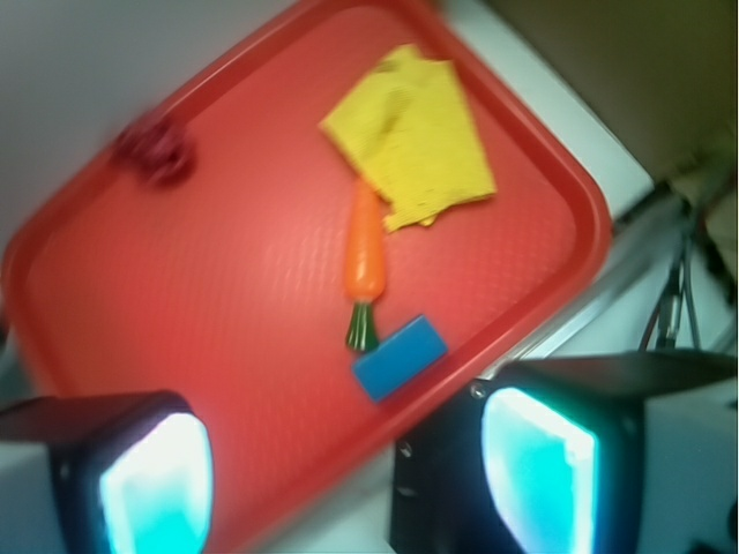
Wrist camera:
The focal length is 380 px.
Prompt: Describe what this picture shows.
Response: A robot's gripper is over a red tray holding a yellow cloth, a toy carrot, a blue block and a dark red object.

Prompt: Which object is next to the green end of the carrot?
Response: A blue block is next to the carrot's green end.

Prompt: Depth to point (x=81, y=139), please.
Response: about 27.8 cm

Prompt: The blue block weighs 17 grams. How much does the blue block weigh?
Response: 17 grams

Prompt: Camera distance of the carrot seen at (x=366, y=257)?
Response: about 25.0 cm

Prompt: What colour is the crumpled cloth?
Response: The cloth is yellow.

